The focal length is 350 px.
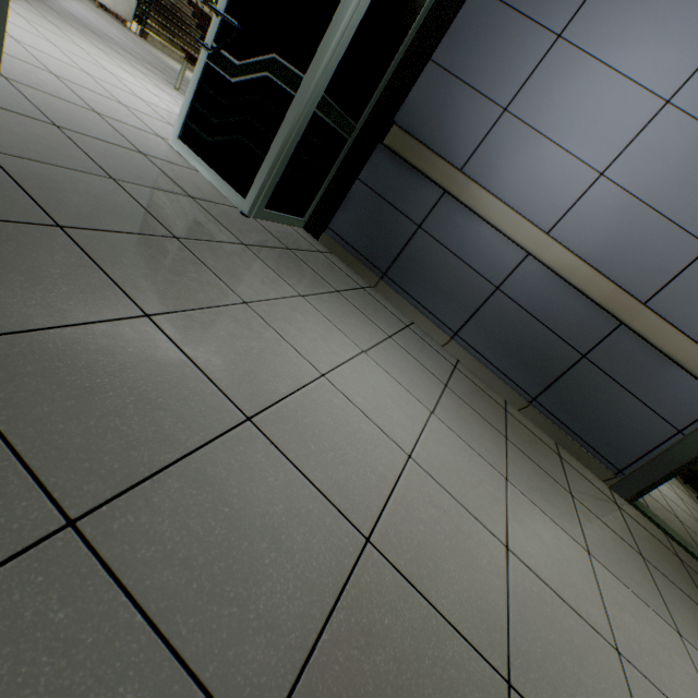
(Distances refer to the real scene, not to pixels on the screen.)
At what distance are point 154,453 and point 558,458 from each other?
8.89ft

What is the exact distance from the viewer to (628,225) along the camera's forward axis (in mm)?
2383

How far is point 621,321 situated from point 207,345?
8.91 ft

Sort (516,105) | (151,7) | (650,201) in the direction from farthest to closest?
(151,7)
(516,105)
(650,201)

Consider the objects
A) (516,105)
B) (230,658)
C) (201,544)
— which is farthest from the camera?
(516,105)

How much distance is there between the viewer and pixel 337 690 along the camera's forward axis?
69 cm

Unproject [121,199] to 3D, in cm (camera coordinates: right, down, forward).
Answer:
(-110, -72, 169)

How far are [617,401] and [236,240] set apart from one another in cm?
295

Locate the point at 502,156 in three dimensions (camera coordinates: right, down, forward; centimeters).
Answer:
(114, -143, 259)

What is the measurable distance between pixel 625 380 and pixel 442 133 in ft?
7.61

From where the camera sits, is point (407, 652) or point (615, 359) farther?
point (615, 359)

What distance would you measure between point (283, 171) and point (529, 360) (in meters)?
2.39

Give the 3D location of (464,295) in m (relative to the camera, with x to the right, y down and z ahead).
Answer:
(0.95, -0.45, 2.89)

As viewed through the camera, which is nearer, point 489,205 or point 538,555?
point 538,555

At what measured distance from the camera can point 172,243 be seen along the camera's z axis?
1.65 metres

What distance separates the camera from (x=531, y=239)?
8.44ft

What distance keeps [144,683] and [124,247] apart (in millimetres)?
1391

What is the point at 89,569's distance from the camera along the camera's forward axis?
608 millimetres

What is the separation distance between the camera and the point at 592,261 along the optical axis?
2504mm

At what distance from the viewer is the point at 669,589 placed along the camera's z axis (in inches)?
76.8

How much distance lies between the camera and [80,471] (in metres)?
0.71

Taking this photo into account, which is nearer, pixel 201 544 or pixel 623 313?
pixel 201 544

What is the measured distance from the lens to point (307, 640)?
28.3 inches
